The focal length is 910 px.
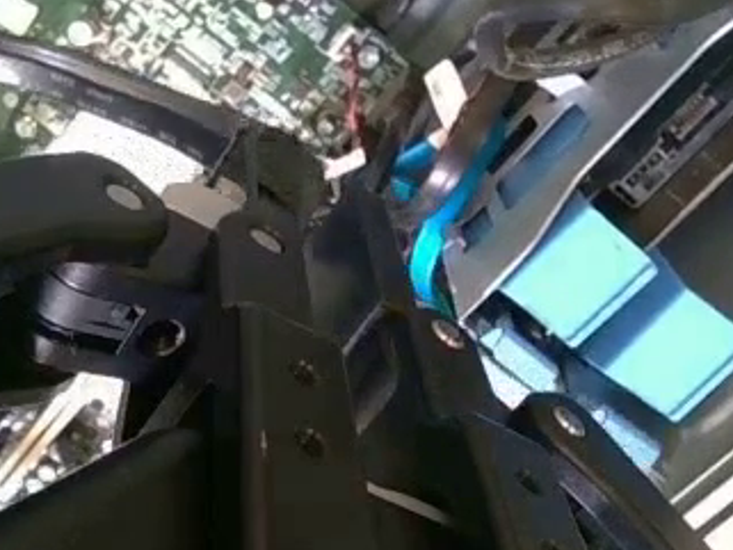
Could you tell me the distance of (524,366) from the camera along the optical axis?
20.6 centimetres

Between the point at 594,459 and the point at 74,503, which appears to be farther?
the point at 594,459

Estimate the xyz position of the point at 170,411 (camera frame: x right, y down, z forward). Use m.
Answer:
(-0.022, 0.015, 0.100)

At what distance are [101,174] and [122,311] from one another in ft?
0.06

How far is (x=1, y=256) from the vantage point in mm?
87

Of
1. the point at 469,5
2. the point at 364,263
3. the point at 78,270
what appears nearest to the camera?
the point at 78,270

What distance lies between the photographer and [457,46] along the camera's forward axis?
0.32 m

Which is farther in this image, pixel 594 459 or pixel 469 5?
pixel 469 5

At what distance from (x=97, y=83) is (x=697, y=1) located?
4.27 inches

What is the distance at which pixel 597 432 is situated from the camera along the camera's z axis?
120 millimetres

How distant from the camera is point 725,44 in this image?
19.0 centimetres

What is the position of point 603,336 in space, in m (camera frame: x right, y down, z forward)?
(0.055, 0.014, 0.217)

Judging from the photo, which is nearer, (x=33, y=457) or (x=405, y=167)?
(x=405, y=167)

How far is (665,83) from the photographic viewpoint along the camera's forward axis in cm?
19.5

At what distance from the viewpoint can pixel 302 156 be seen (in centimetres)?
14.6

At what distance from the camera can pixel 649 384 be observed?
0.21m

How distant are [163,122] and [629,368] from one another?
4.65 inches

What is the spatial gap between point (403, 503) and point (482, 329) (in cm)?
11.9

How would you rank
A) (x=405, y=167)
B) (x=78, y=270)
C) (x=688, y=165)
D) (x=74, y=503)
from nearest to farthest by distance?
(x=74, y=503) < (x=78, y=270) < (x=688, y=165) < (x=405, y=167)

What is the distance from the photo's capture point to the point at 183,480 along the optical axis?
8.0 cm

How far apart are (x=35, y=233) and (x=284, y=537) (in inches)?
1.66

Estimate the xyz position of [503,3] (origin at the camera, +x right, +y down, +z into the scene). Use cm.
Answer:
(2.2, -4.5, 15.0)

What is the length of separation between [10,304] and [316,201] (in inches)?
2.22
